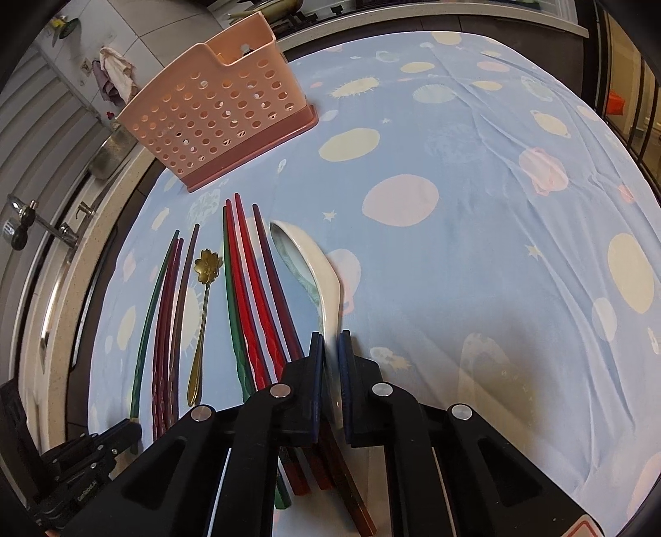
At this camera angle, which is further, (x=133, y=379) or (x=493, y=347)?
(x=133, y=379)

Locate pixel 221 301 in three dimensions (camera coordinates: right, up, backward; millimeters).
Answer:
(-79, -17, -171)

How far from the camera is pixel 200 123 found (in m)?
0.199

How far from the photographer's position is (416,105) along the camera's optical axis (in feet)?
0.631

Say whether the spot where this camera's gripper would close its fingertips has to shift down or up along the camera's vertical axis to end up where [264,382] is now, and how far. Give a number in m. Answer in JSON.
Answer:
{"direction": "down", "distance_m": 0.021}

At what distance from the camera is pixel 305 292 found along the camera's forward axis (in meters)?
0.148

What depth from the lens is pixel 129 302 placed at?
0.764 ft

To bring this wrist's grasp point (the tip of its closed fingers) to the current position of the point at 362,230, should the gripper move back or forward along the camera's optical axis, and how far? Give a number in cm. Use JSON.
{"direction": "forward", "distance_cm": 2.2}

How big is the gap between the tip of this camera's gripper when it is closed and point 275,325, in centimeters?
3.9

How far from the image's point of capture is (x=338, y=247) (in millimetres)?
152

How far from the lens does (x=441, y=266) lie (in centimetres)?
12.3

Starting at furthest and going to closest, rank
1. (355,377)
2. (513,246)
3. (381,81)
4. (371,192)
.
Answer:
1. (381,81)
2. (371,192)
3. (513,246)
4. (355,377)

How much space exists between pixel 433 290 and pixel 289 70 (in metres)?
0.231

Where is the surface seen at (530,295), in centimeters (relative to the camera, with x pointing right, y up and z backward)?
(9.8, -0.9, -9.8)

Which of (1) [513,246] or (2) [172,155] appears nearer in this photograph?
(1) [513,246]

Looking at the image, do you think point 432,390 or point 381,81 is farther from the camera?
point 381,81

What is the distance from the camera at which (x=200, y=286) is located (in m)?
0.187

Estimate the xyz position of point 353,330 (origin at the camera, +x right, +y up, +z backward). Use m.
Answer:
(0.011, -0.027, -0.127)

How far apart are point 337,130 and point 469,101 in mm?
134

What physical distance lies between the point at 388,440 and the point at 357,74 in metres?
0.393

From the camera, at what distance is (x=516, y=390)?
8.4 cm

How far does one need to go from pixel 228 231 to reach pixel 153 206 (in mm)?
233

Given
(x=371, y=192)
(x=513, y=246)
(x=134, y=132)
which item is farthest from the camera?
(x=134, y=132)

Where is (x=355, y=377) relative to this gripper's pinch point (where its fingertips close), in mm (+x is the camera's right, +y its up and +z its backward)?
(7, 1, 44)

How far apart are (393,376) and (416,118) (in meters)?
0.203

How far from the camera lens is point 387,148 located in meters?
0.177

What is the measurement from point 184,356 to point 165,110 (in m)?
0.231
